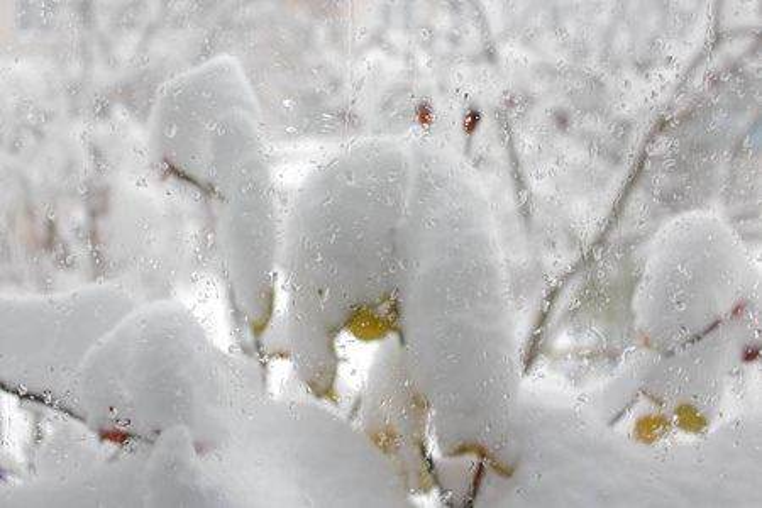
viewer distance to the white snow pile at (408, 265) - 59 cm
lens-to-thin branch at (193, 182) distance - 63 cm
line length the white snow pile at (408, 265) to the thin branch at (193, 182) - 13 cm
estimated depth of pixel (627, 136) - 65 cm
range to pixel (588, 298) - 65 cm
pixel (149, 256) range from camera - 65 cm
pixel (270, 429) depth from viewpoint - 62 cm
